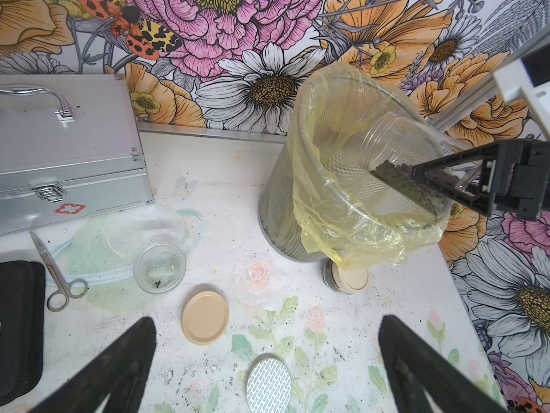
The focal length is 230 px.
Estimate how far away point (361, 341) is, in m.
0.49
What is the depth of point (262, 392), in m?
0.39
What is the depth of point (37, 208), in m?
0.34
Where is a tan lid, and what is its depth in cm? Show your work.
Position in the image: (206, 316)
Endpoints: (182, 317), (228, 317)
Span in pixels = 228 - 182 = 46 px
Real span: about 7.8 cm
Depth = focal length * real span / span in pixels = 230 * 7.8 / 46 = 39.0 cm
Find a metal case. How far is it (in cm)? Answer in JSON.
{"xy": [45, 164], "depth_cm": 29.5}
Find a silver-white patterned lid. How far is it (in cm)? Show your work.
Position in the image: (270, 382)
Endpoints: (246, 385), (291, 385)
Span in pixels = 291 - 246 = 45 px
Real span: about 8.0 cm
Depth = focal length * real span / span in pixels = 230 * 8.0 / 45 = 40.9 cm
